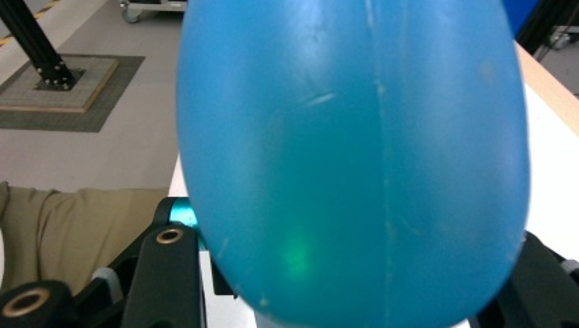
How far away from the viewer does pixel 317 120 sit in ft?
0.157

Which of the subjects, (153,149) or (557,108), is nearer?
(557,108)

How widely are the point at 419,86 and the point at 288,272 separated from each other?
3.9 cm

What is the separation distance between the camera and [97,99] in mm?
1670

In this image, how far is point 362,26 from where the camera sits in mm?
47

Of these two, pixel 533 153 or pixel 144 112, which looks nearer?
pixel 533 153

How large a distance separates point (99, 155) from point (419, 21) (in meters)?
1.628

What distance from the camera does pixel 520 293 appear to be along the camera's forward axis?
61mm

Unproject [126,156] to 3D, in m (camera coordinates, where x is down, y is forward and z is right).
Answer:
(-0.033, 1.388, -0.764)

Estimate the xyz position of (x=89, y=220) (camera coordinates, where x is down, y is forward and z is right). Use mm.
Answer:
(81, 419, -284)

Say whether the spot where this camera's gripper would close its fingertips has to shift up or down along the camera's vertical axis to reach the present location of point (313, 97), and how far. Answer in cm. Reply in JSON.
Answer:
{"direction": "up", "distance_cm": 1.7}

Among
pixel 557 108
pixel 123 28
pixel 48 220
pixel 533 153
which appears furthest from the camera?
pixel 123 28

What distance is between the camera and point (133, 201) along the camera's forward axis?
0.456m

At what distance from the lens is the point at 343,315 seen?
0.175 feet

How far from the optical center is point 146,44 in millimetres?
2105

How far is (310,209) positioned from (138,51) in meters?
2.371

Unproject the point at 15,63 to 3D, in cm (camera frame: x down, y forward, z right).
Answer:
(-59.7, 176.4, -163.3)

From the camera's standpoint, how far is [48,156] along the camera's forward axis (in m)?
1.374

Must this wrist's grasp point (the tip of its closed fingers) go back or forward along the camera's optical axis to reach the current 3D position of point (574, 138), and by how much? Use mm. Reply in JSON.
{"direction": "forward", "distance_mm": 271}

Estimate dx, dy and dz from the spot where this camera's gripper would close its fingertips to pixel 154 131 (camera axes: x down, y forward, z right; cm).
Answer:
(-16.8, 139.2, -69.0)

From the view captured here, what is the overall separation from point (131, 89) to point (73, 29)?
41.09 inches

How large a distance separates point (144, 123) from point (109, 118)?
196mm

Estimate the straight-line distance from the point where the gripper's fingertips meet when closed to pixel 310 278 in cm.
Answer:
6.2

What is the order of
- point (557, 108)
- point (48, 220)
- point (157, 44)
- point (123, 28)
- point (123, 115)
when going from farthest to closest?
point (123, 28)
point (157, 44)
point (123, 115)
point (557, 108)
point (48, 220)

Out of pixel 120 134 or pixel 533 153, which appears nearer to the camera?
pixel 533 153

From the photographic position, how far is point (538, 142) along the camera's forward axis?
0.376 m

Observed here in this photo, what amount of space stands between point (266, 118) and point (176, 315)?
0.042 metres
